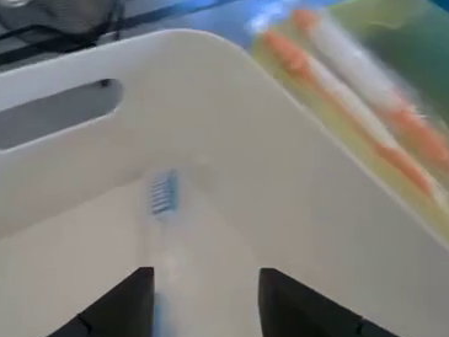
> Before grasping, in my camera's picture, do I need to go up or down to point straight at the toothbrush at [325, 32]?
up
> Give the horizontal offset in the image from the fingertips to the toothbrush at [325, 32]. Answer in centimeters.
6.4 cm to the right
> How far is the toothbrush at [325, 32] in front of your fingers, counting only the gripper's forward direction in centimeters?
roughly 11.1 cm
